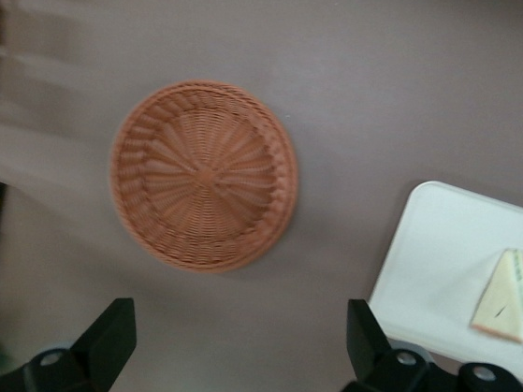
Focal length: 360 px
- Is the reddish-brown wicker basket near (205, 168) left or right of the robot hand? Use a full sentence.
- In the photo, the reddish-brown wicker basket near (205, 168) is found to the left of the gripper.
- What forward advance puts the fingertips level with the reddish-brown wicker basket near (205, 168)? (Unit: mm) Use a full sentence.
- The forward distance from the fingertips along the gripper's pointing direction to the reddish-brown wicker basket near (205, 168) is 432 mm.
